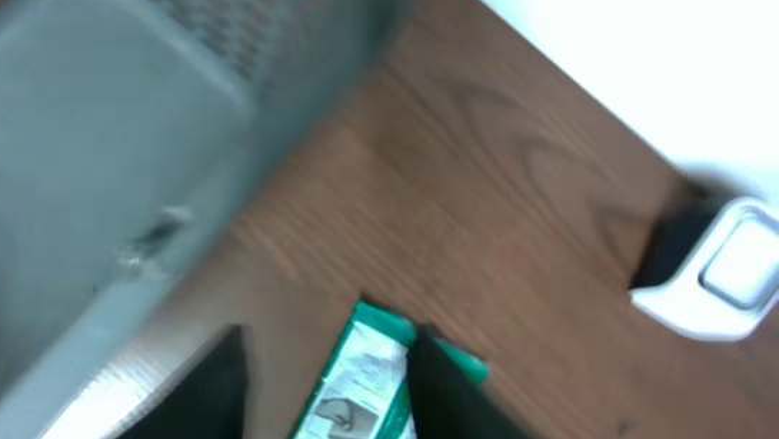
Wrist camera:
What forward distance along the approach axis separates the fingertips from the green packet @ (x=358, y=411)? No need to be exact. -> 20 cm.
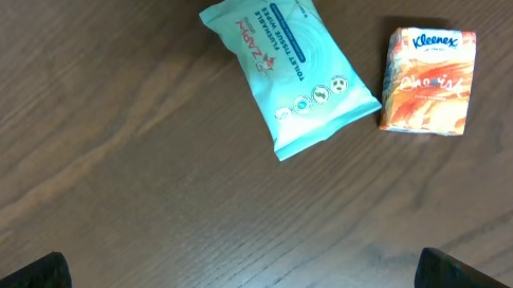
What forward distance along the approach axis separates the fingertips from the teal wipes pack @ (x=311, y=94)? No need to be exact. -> 18 cm.
